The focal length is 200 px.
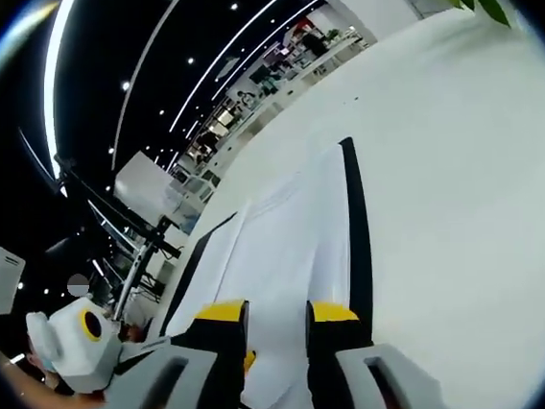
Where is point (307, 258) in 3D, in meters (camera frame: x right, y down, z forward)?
(0.029, 0.045, 0.164)

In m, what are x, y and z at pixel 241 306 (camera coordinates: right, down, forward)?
(-0.016, 0.050, 0.091)

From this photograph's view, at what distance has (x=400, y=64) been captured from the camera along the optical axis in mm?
280

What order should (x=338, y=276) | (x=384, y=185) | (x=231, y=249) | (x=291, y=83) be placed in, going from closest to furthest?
(x=338, y=276) < (x=384, y=185) < (x=231, y=249) < (x=291, y=83)

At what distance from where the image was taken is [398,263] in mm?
108

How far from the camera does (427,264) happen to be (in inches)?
3.56

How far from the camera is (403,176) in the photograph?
0.146 meters

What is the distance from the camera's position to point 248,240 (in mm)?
274

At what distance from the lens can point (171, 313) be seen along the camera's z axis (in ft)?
1.235

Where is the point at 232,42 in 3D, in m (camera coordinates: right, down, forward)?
(-0.992, -4.103, 3.836)

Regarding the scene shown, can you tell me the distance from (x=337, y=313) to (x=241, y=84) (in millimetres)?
6513

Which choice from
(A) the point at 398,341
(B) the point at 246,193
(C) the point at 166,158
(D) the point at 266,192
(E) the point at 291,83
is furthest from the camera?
(C) the point at 166,158

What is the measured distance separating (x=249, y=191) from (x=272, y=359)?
0.377 m

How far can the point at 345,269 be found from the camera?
132 millimetres

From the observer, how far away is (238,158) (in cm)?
97.6

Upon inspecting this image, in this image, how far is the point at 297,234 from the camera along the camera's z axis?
0.199 m

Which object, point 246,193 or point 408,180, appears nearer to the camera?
point 408,180

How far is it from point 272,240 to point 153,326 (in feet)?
1.693

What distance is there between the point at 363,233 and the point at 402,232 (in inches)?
1.31

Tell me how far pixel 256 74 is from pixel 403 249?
615.1 centimetres

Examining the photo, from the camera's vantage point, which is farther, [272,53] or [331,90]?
[272,53]

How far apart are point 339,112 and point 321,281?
33.7 centimetres

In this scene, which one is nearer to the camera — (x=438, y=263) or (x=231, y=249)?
(x=438, y=263)
